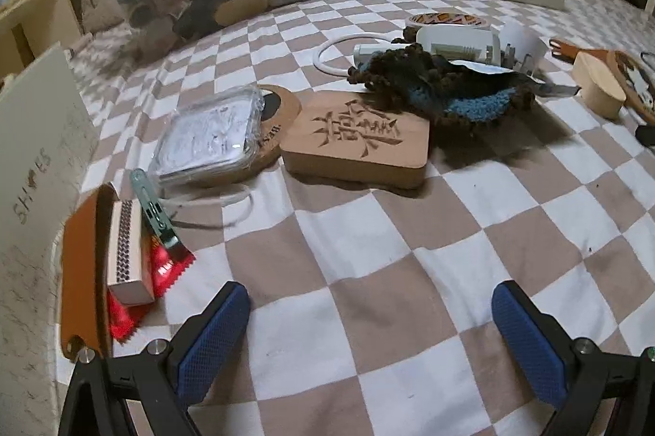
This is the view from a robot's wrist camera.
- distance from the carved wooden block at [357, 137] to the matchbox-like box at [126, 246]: 128 mm.
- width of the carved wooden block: 75 mm.
